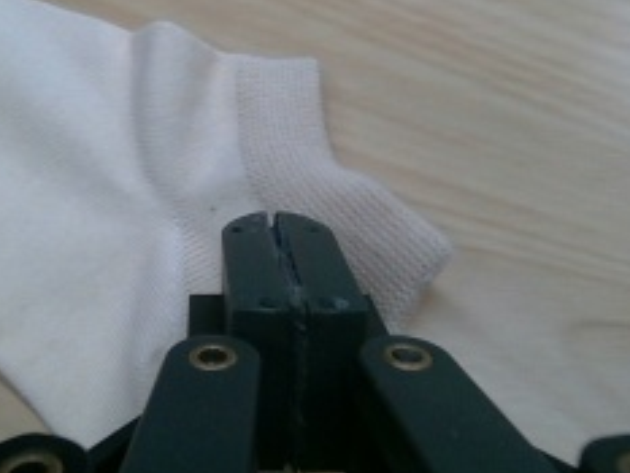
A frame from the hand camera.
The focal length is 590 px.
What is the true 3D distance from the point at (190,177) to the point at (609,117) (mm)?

87 mm

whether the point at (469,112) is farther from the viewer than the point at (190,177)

Yes

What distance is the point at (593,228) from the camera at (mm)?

118 mm

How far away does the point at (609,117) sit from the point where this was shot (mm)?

130 mm

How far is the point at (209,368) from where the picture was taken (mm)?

67 mm

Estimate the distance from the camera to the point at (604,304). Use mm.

111 mm

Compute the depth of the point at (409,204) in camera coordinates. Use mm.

122 mm

